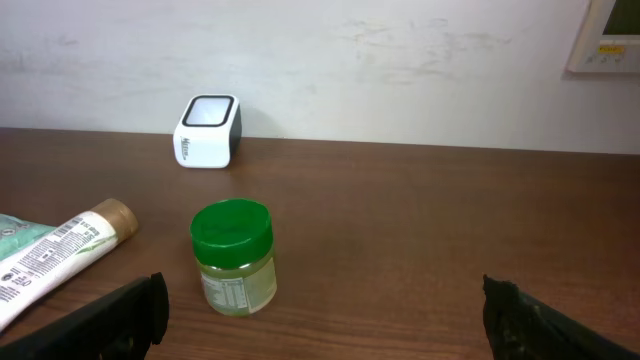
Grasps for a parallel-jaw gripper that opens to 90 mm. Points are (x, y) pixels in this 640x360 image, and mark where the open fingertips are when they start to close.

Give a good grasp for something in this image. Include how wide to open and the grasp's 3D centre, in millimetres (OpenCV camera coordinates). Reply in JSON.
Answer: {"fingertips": [[182, 259], [283, 238]], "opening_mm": 86, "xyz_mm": [-71, 60, 282]}

